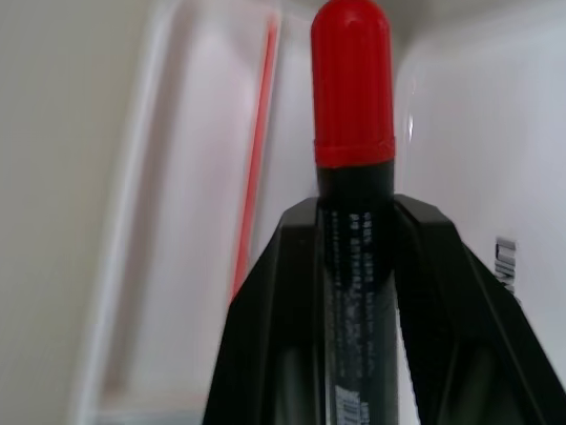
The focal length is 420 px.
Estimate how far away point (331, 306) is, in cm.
9.4
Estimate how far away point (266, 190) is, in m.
0.15
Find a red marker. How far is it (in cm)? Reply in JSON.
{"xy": [352, 98], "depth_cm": 8.4}
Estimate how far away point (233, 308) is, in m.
0.07
